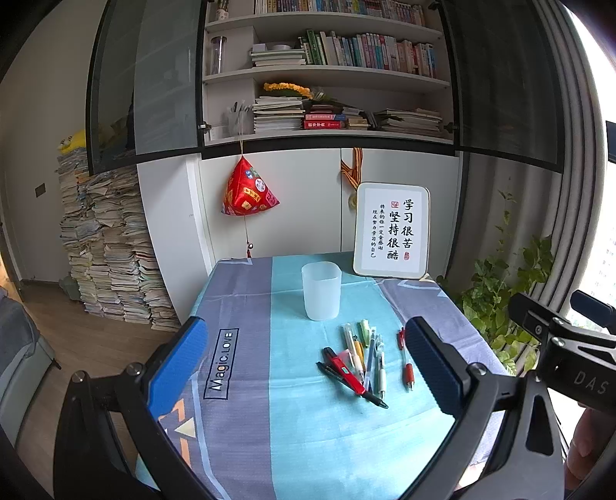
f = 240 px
Query: How long would a straight line from the spot at 177,69 to the framed sign at 392,230 be, in millimeters?
Result: around 905 millimetres
Query: I need the actual distance from the translucent cup at 322,290 to the hanging red ornament at 248,194, not the on-screen one. (Unit: millimeters)
Result: around 424 millimetres
Query: Quick one: depth of the worktop at 308,442, in millimeters?
Result: around 221 millimetres
Query: Which is nearer in depth, the translucent cup at 322,290 or the framed sign at 392,230?
Result: the translucent cup
Query: Would you say the red pen at 407,366 is behind the hanging red ornament at 248,194, depth-wise, from the camera's view? Reply YES or NO.
Result: NO
Query: The spot at 183,112 vs the spot at 466,250: is the first one nearer the camera? Reply YES or NO.
Result: YES
Query: In this picture, how far from the camera is the spot at 353,97, in millimeters?
Result: around 929 millimetres
Query: Tell me the distance from the viewpoint to the spot at 164,366. (Unit: millimeters)
Result: around 67 millimetres
